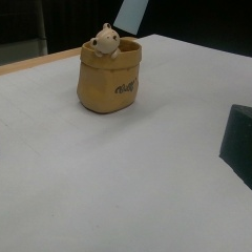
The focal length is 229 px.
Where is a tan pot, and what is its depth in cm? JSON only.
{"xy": [109, 76], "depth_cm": 26.8}
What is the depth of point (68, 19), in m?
1.974
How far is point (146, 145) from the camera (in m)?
0.247
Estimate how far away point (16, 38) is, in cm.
172.1
